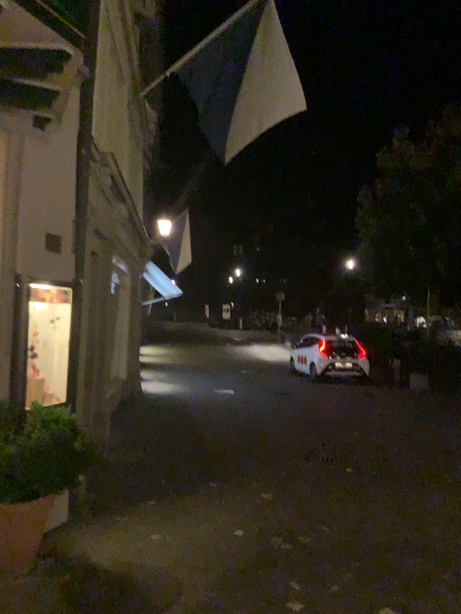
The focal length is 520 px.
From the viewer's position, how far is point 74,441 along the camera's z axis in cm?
324

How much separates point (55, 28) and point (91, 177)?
1796 millimetres

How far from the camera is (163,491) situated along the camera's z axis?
495cm

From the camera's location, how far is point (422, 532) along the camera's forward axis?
4219 mm

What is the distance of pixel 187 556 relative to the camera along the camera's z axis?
3650 mm

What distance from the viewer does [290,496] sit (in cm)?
495

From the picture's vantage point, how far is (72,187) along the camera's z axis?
4.12 m

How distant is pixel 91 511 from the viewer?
175 inches

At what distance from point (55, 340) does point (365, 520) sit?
3028mm

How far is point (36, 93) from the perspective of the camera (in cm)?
327

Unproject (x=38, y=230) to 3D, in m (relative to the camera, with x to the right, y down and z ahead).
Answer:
(-1.42, -0.52, 3.83)

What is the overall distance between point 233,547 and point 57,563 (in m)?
1.25

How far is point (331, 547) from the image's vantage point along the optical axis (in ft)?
12.8

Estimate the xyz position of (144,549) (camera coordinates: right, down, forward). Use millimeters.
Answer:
(-618, 1803, 3730)

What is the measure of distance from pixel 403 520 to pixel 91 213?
3858 millimetres

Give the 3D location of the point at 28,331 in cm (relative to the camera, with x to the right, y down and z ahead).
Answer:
(-149, 23, 383)
